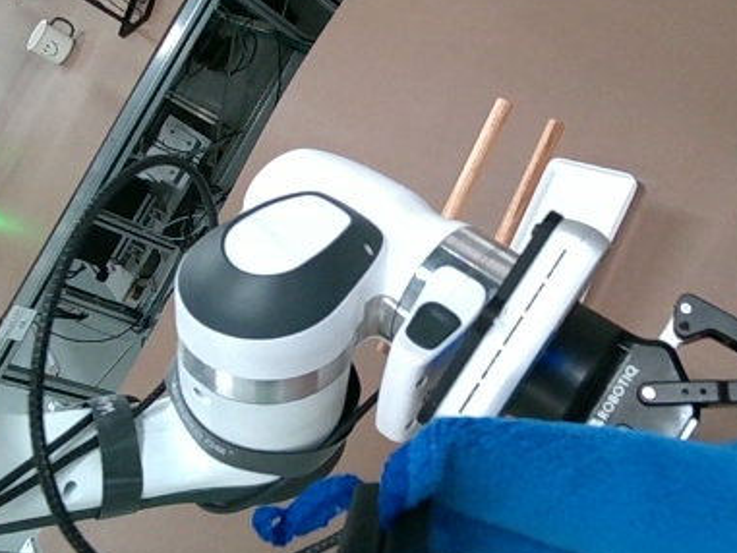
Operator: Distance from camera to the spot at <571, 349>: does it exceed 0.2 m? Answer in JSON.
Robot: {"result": true}
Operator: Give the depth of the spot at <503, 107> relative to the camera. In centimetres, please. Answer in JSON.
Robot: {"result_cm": 61.5}
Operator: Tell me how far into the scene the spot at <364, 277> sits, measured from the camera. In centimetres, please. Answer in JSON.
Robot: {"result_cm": 35.0}
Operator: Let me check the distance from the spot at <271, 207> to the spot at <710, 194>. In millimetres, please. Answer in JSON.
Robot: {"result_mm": 413}
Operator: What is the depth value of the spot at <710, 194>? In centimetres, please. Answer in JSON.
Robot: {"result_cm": 60.6}
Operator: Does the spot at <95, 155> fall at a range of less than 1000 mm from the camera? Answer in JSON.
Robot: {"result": false}
